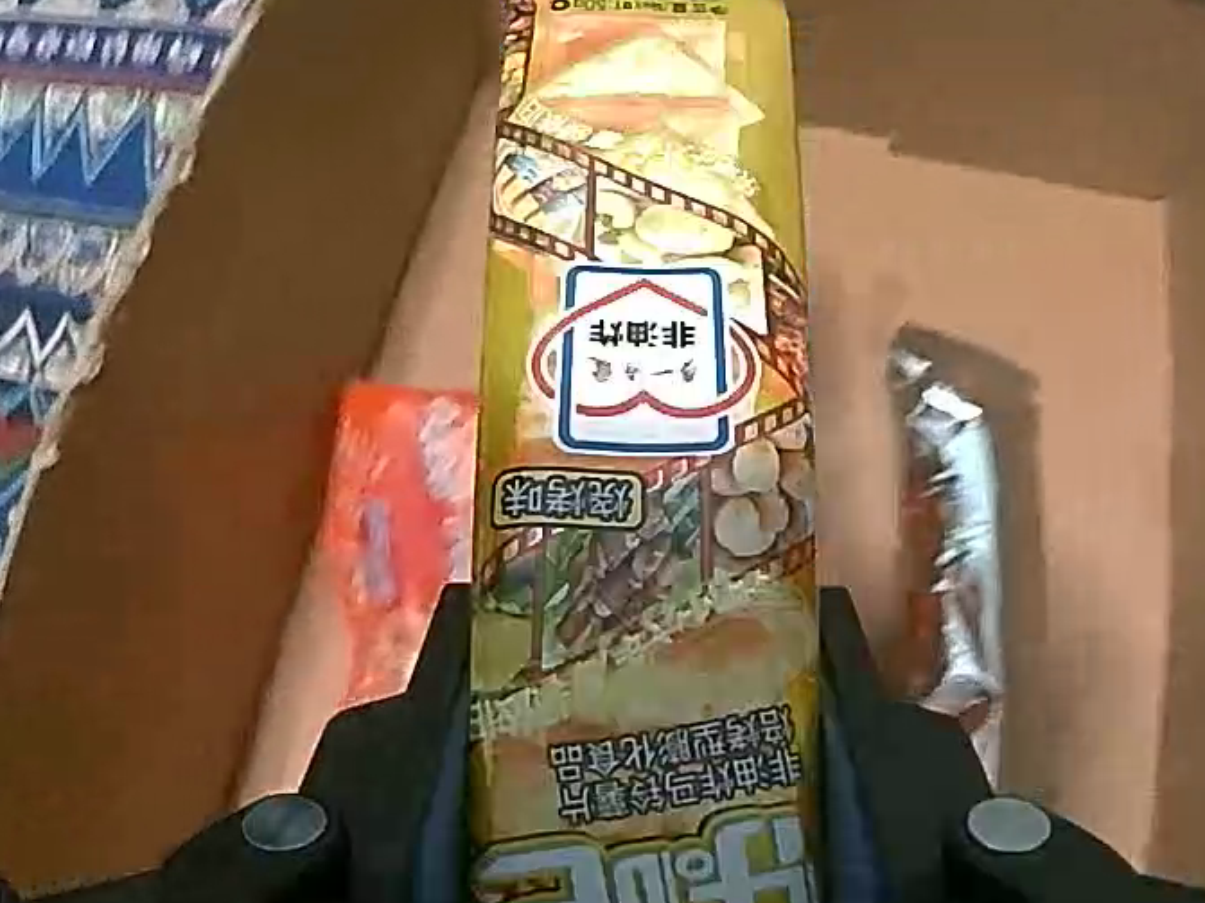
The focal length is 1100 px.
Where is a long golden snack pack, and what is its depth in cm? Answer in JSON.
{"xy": [645, 559], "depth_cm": 10.1}
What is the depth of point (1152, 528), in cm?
26.4
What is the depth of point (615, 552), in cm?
10.1
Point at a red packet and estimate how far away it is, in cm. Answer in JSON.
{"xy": [394, 523], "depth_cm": 23.6}
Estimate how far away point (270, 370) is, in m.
0.225
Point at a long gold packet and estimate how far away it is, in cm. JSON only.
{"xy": [645, 415], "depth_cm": 10.9}
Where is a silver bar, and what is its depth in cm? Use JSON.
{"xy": [954, 541], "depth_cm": 23.8}
